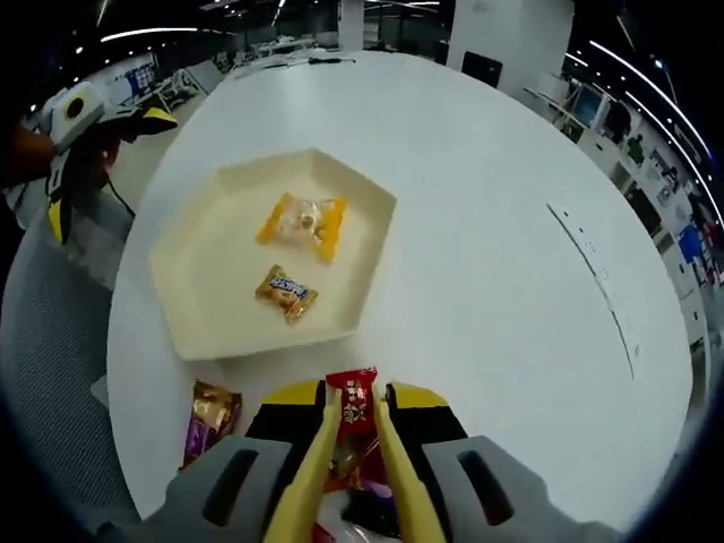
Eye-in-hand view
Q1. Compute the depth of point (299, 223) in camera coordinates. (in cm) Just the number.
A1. 18.2

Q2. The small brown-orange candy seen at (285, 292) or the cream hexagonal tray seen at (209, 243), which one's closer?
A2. small brown-orange candy

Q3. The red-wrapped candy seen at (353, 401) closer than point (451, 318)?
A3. yep

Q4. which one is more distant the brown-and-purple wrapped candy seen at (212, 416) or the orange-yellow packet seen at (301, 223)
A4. orange-yellow packet

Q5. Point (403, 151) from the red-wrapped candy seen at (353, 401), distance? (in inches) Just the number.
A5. 11.7

